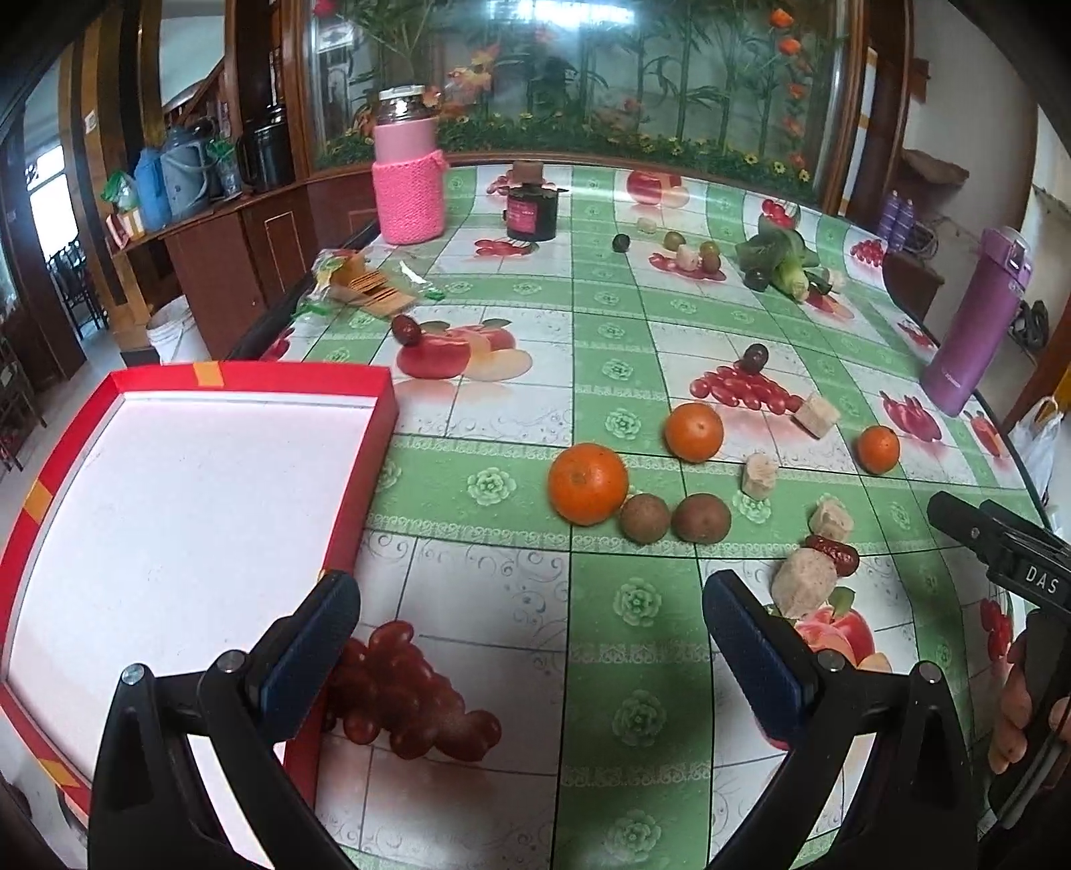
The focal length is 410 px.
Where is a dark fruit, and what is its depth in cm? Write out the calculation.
Location: (644, 514)
Opposite edges: (632, 540), (657, 496)
Size in the image = √((657 - 632)² + (540 - 496)²) = 51 px
Real size ≈ 2.1 cm
Depth = focal length · real size / size in the image = 410 · 2.1 / 51 = 16.9 cm
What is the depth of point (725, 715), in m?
0.122
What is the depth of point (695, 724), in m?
0.121
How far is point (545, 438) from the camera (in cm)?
21.6
